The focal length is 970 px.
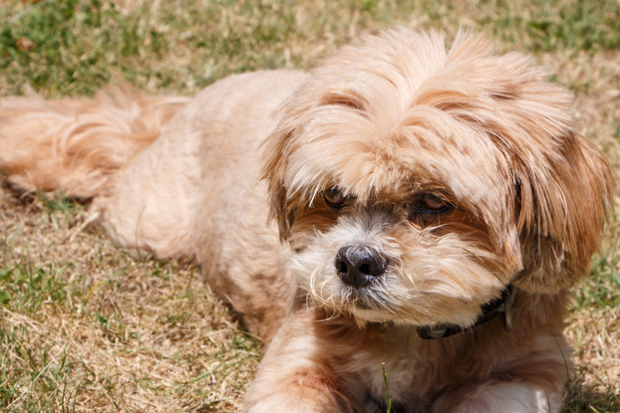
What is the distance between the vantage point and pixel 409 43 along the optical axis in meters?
3.21

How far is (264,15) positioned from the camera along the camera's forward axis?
19.9 ft

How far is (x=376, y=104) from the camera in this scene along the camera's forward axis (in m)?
2.92

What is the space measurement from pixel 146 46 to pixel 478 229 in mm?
3429

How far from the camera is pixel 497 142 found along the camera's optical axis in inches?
114

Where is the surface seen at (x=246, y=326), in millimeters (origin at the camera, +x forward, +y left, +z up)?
(4023, 264, -502)

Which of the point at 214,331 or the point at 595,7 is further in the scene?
the point at 595,7

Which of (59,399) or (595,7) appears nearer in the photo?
(59,399)

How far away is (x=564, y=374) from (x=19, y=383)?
1.89 meters

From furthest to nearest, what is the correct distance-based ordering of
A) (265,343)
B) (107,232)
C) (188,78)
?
(188,78) → (107,232) → (265,343)

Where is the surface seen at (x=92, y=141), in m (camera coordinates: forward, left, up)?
(4.87, 1.09, 0.33)

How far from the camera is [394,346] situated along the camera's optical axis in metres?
3.31

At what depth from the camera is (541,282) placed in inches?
122

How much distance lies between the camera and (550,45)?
589cm

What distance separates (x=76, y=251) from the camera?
4463 millimetres

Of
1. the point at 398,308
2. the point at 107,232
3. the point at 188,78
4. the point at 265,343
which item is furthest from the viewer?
the point at 188,78

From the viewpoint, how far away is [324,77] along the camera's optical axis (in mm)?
3174

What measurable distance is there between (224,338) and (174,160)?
1038 mm

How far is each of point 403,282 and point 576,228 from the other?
579mm

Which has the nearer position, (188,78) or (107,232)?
(107,232)

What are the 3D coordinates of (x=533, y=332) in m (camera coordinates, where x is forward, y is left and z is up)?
(3.32, -0.77, -0.43)

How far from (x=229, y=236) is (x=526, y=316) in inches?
51.3

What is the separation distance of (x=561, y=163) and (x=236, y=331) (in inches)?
64.5
